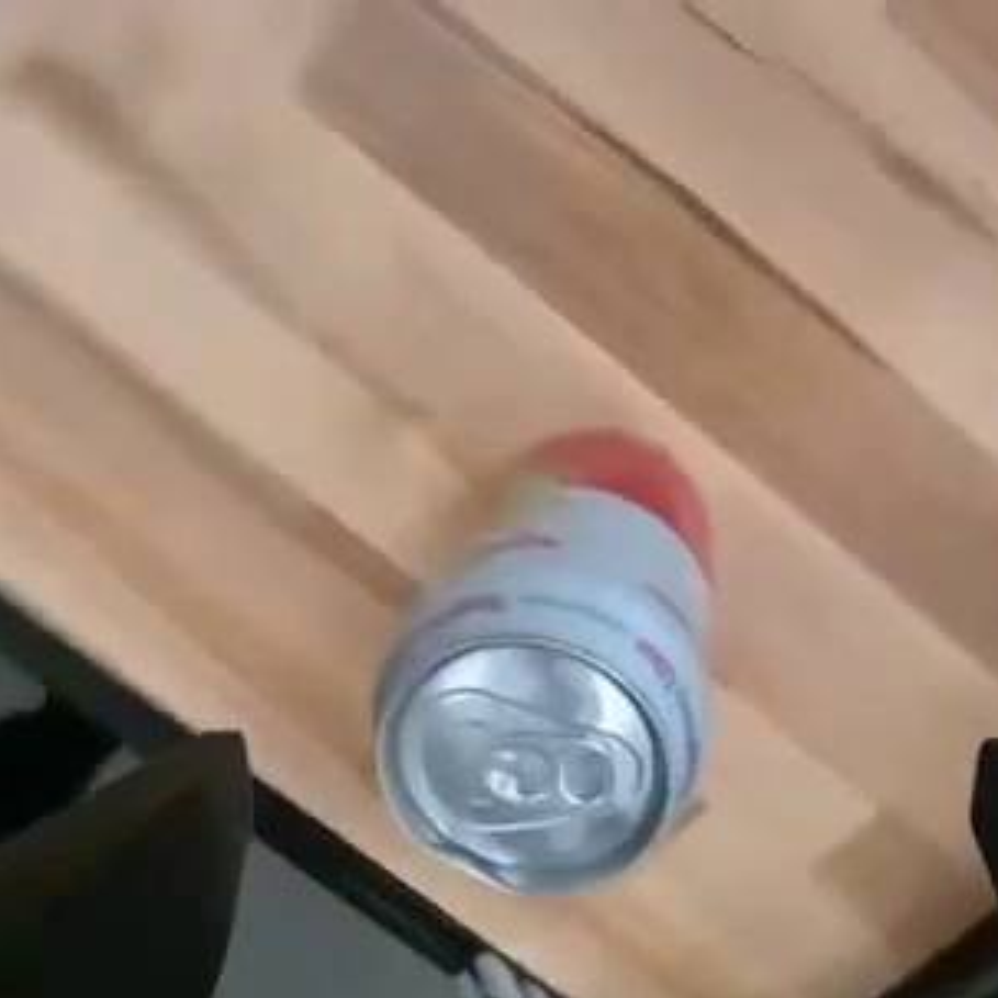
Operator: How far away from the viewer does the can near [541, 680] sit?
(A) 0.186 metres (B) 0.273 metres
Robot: (A) 0.186 metres
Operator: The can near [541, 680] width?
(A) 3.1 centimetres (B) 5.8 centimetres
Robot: (B) 5.8 centimetres
